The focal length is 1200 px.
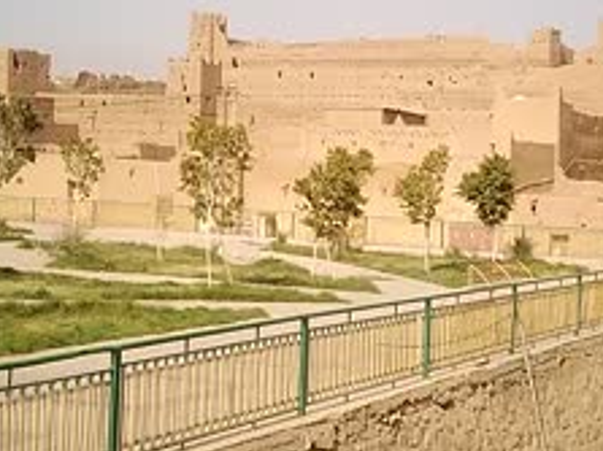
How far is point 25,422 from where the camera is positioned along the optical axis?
7504 millimetres

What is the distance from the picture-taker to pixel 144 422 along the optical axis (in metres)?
8.38

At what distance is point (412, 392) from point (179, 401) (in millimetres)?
2933

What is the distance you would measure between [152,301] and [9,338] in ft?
20.0

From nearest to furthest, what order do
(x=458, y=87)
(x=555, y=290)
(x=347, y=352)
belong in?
1. (x=347, y=352)
2. (x=555, y=290)
3. (x=458, y=87)

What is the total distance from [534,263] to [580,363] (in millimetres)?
18168

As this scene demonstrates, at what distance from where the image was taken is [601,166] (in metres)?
48.6

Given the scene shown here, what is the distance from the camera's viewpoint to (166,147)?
55.0 m

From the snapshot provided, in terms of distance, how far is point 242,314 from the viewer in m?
19.9

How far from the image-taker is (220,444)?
28.1 feet

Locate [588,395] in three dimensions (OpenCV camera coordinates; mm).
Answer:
(3581, 2125, 14834)

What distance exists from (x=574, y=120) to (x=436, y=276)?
20.1 meters

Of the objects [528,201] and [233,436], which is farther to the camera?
[528,201]

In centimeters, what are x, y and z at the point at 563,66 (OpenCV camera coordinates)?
(1278, -776, 5766)

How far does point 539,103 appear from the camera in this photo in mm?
44451

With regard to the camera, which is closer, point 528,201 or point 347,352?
point 347,352

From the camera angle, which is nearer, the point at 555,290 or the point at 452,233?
the point at 555,290

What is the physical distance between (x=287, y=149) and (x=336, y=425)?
4026cm

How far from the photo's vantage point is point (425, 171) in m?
36.1

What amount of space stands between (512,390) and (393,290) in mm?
12754

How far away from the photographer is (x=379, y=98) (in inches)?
2513

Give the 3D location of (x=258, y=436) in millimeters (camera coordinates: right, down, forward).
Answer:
(-314, 1559, 8921)

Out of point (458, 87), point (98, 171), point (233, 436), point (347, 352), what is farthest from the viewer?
point (458, 87)
